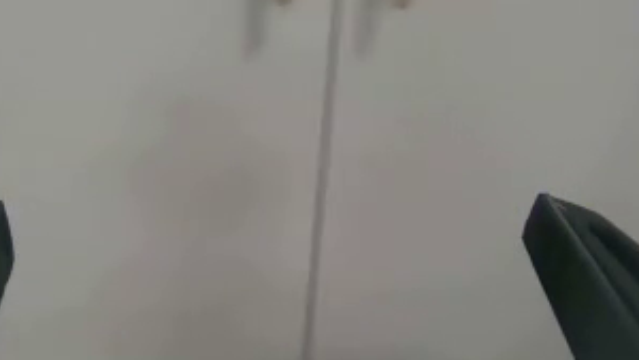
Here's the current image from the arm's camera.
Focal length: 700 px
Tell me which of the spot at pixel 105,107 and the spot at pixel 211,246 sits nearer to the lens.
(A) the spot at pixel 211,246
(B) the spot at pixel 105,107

(B)

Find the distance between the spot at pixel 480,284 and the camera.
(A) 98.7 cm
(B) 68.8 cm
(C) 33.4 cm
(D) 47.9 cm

(B)

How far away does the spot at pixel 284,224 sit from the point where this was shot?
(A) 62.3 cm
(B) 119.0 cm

(A)

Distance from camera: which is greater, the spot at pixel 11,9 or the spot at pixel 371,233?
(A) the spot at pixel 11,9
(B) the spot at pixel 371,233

(B)

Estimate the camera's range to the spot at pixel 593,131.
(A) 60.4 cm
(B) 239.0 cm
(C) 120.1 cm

(A)

